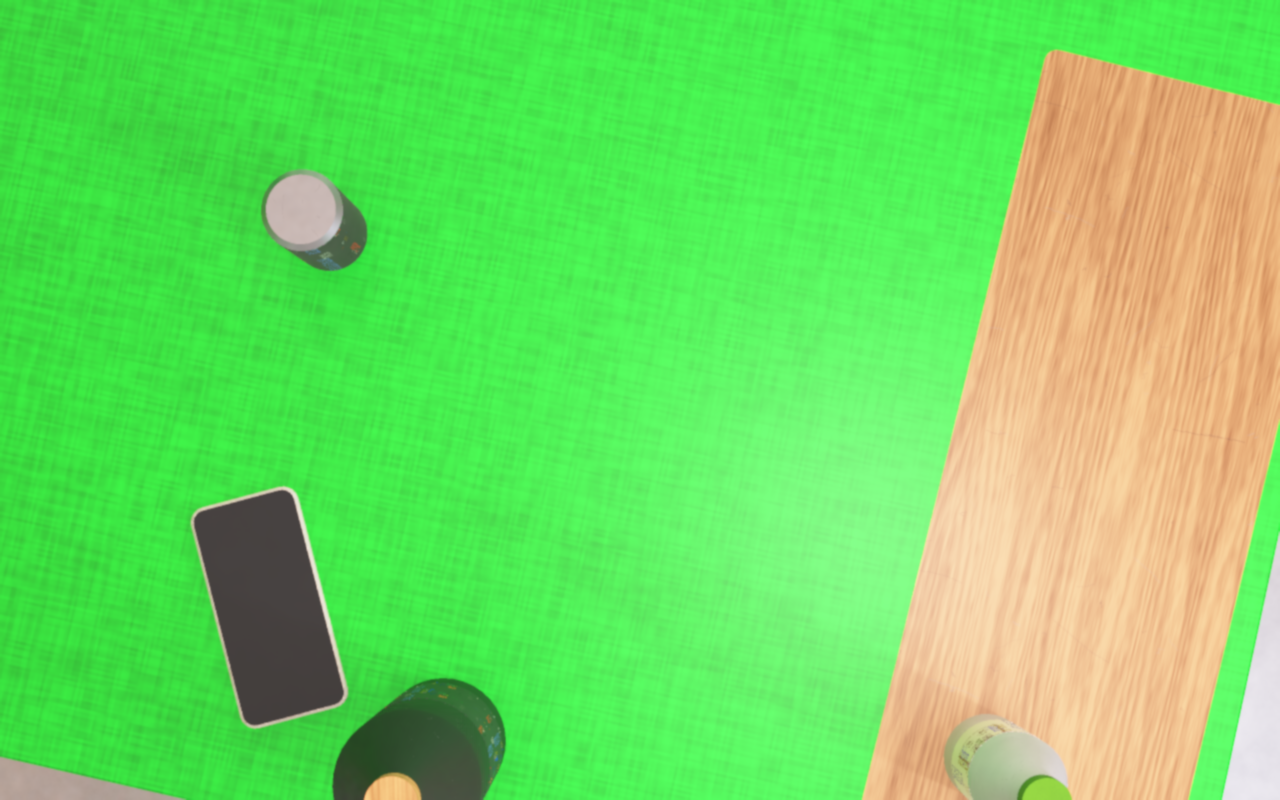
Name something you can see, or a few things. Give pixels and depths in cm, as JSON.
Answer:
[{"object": "can", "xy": [314, 220], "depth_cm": 140.9}]

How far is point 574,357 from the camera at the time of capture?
1539mm

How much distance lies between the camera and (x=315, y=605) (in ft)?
4.998

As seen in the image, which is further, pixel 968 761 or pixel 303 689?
pixel 303 689

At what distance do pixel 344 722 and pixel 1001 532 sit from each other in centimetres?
47.8

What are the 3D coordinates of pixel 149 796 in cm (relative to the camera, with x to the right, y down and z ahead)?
(-54.3, 43.9, 242.5)

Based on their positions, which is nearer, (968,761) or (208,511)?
(968,761)

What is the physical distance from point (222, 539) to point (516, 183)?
12.71 inches

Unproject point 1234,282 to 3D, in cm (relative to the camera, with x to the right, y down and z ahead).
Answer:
(41.8, -8.3, 153.9)

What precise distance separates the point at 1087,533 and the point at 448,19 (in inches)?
22.72

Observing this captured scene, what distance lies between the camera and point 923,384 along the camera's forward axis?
1.537 m

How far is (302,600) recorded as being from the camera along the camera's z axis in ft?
4.999

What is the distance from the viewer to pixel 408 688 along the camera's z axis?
1529 mm

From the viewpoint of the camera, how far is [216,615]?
152.4cm

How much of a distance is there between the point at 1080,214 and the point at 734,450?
29.5 centimetres

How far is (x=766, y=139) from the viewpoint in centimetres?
154.5

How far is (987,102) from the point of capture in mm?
1546
